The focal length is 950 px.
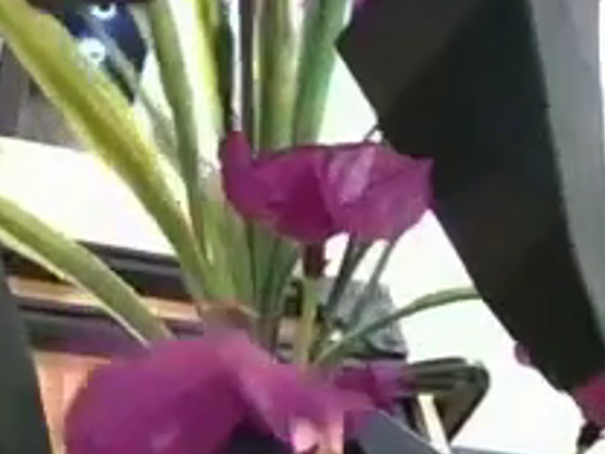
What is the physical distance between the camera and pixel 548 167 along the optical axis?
0.385 feet

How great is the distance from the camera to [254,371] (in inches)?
4.14

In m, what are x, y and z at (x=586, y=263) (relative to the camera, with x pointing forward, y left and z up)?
(0.114, -0.033, -0.004)

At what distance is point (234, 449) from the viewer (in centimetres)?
9.1

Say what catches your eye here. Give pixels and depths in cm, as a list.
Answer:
- purple bloom [164, 411]: 10.2 cm
- thin green stems [269, 59]: 14.6 cm

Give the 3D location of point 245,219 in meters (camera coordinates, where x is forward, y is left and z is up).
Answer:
(0.133, 0.008, 0.001)

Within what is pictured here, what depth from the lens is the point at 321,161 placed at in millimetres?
127

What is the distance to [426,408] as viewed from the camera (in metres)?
0.555

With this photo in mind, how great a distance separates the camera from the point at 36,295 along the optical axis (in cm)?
52.2

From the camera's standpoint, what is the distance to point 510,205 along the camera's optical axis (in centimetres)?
12.3

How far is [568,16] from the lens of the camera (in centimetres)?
12.2
